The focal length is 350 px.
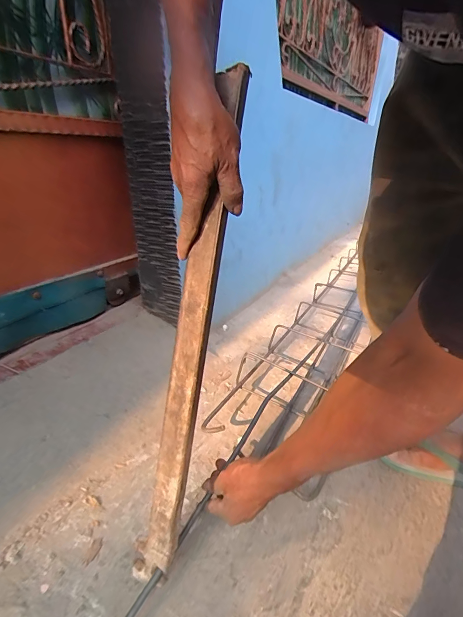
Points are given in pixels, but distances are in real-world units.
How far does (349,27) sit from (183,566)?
2.701m

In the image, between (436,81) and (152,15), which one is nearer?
(436,81)

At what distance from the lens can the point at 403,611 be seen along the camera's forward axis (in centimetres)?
44.6

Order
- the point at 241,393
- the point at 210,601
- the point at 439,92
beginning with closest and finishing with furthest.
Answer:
the point at 439,92 < the point at 210,601 < the point at 241,393

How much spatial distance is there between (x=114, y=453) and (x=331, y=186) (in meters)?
2.178

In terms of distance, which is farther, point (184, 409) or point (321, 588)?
point (321, 588)

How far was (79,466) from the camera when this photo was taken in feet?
2.023

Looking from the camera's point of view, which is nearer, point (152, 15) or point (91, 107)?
point (152, 15)

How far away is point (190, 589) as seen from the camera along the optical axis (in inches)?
18.29

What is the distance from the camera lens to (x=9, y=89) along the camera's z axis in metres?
0.737

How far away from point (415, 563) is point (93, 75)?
1.198 m

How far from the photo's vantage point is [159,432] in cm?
71.6

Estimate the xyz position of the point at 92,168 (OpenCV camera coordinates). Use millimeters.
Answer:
(-467, -472, 1192)

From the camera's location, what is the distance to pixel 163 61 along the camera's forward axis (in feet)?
2.512

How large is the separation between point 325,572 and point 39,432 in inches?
20.51

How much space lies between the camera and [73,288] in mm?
917

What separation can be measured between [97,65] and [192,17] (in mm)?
718

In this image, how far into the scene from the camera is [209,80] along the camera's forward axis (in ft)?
1.079

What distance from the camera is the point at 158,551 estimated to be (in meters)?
0.421

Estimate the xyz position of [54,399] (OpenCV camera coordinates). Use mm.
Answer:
(-352, 181, 705)

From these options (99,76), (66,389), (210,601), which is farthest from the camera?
(99,76)

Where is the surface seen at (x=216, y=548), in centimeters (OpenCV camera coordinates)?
(-2.1, 34.9, 51.3)

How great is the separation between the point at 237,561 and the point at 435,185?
55.8cm
